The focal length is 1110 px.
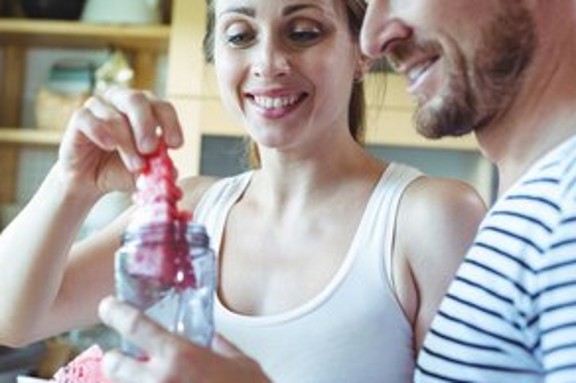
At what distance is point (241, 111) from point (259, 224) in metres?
0.14

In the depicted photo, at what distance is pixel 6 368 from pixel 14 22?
95 cm

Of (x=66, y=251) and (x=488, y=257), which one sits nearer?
(x=488, y=257)

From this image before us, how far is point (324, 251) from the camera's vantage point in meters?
1.22

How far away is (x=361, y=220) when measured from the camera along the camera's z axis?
1.19m

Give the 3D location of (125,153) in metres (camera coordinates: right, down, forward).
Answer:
(-0.14, -0.03, 0.98)

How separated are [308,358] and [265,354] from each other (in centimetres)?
5

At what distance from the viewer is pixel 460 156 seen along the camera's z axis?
274 cm

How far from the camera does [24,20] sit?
2.87 meters

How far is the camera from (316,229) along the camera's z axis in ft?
4.10

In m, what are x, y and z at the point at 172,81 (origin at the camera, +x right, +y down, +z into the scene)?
(-0.28, -0.27, 2.71)

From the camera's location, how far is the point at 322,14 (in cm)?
125

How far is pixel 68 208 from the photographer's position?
116 cm

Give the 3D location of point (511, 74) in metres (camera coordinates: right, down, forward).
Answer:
(0.17, -0.09, 0.85)

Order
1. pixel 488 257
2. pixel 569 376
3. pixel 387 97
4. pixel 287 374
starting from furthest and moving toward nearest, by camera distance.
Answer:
pixel 387 97
pixel 287 374
pixel 488 257
pixel 569 376

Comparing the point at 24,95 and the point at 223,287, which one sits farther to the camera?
the point at 24,95

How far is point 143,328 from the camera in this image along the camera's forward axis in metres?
0.69

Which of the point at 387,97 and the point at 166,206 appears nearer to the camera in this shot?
the point at 166,206

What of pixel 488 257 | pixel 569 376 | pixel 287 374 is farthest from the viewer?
pixel 287 374

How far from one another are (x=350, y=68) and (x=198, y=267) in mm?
494

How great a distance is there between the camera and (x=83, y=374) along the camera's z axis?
3.07 ft

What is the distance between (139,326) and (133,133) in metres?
0.32

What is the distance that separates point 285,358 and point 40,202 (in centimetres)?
31
